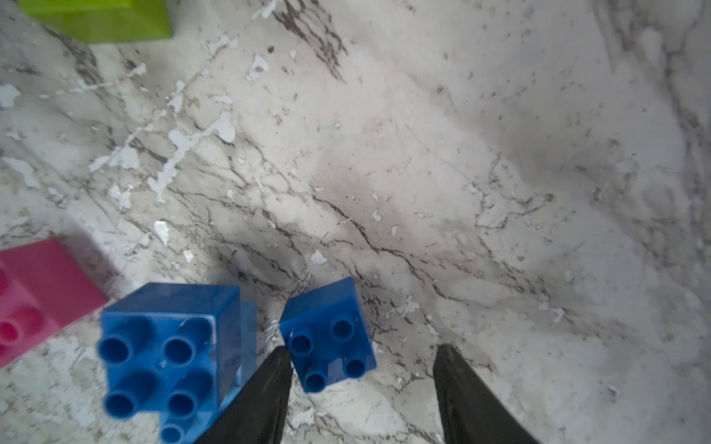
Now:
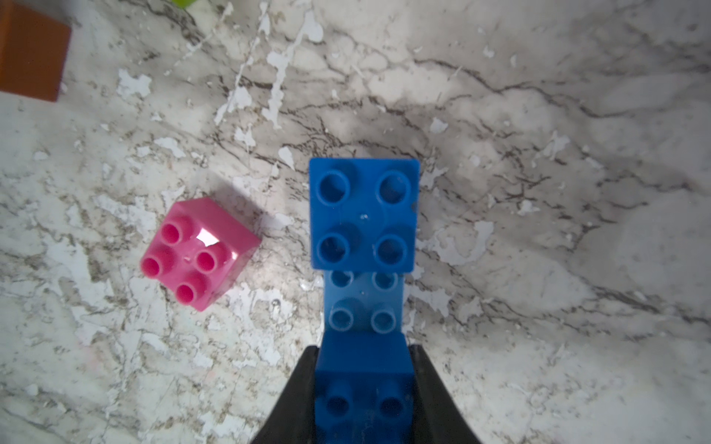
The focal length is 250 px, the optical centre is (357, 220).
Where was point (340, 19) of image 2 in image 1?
[255, 132]
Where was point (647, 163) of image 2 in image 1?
[468, 342]
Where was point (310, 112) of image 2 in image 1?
[200, 200]
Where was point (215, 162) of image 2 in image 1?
[76, 207]
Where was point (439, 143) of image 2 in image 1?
[315, 272]
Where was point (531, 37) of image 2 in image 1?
[412, 218]
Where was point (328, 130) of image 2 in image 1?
[213, 223]
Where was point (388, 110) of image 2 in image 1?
[277, 228]
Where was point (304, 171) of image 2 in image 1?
[177, 251]
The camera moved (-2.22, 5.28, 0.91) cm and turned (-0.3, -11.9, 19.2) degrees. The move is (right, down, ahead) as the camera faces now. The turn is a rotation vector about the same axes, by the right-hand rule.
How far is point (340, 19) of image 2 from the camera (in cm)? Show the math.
Same point in image 1: (255, 132)
Lens distortion: small, but non-square pixels can throw off triangulation
Depth by eye ≈ 9.9 cm
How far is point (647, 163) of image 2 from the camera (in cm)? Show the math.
Same point in image 1: (468, 342)
Lens distortion: small, but non-square pixels can throw off triangulation
Depth by eye ≈ 10.1 cm
